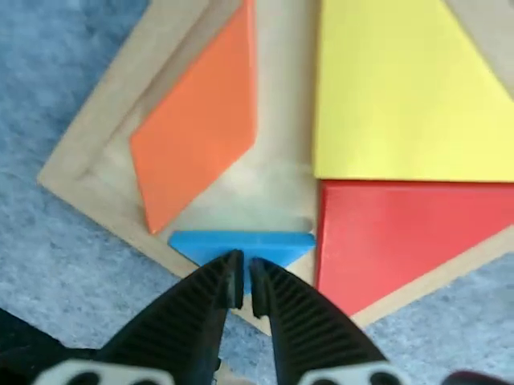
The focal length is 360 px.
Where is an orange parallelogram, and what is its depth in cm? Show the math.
Pixel: (197, 132)
Edge pixels: (171, 90), (244, 151)
Apparent size = sqrt((244 - 171)^2 + (151 - 90)^2) = 95 px
Physical size: about 2.7 cm
Depth = focal length * physical size / apparent size = 360 * 2.7 / 95 = 10.2 cm
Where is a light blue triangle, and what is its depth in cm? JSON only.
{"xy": [240, 243], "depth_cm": 12.7}
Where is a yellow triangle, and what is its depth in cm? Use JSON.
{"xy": [393, 87], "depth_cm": 9.5}
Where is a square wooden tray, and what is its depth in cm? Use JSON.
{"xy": [87, 173], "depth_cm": 11.8}
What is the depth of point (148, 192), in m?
0.120
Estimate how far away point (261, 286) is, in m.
0.111
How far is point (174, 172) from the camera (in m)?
0.115
